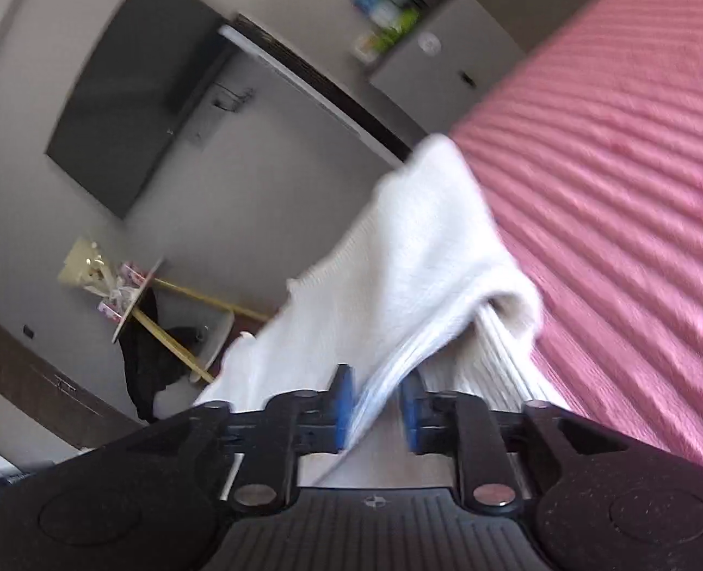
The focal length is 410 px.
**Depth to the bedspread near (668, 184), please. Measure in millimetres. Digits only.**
120

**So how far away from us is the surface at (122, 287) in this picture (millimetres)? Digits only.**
1504

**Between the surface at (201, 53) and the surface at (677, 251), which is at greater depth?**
surface at (201, 53)

